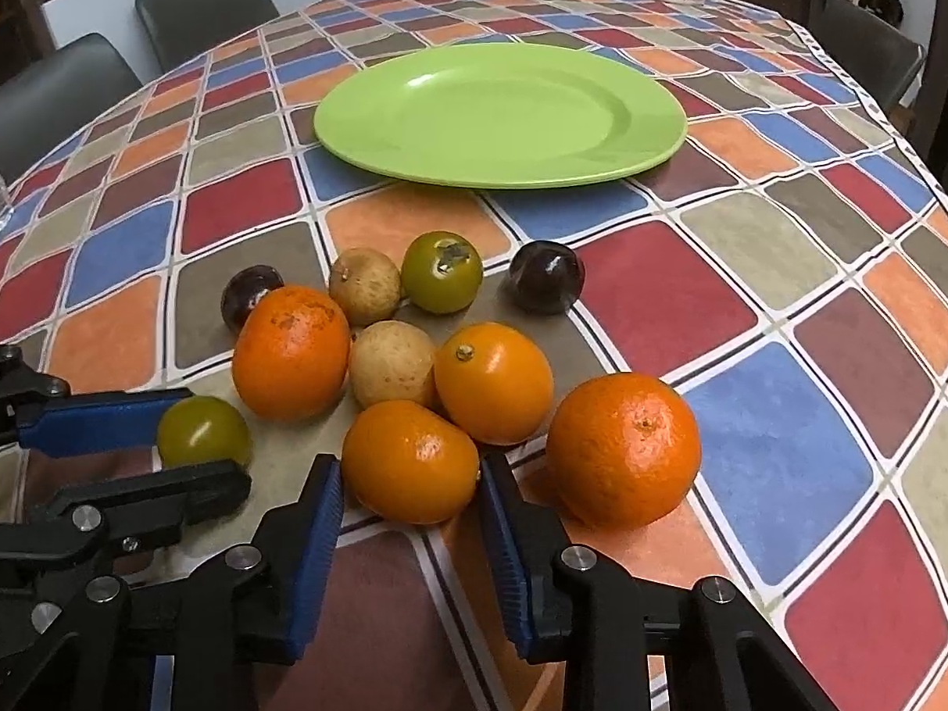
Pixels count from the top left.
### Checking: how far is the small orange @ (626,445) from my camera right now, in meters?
0.097 m

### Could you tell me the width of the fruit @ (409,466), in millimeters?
34 mm

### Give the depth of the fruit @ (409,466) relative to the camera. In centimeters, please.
10.6 cm

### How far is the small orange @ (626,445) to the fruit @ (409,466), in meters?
0.049 m

